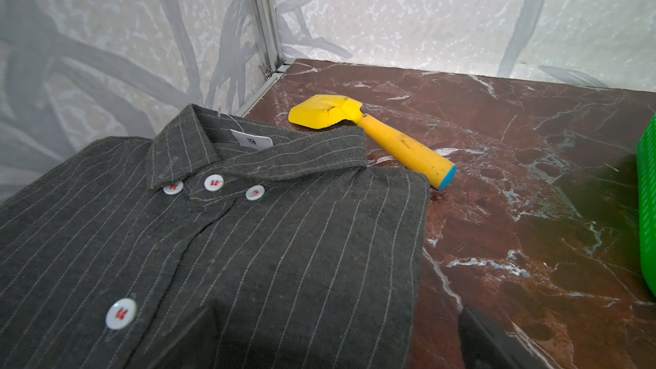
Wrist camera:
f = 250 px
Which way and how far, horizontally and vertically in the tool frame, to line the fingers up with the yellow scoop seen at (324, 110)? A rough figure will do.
To center the yellow scoop seen at (324, 110) on the tool axis, the gripper moves 1 cm left and 3 cm up.

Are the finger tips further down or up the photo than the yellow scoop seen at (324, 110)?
The finger tips are further down in the photo.

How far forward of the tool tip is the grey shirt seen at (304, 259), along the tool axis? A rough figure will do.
The approach depth from the fingertips to the grey shirt is about 2 cm.

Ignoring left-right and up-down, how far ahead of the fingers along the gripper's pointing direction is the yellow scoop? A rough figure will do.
Depth-wise, along the approach, the yellow scoop lies in front of the fingers by 22 cm.

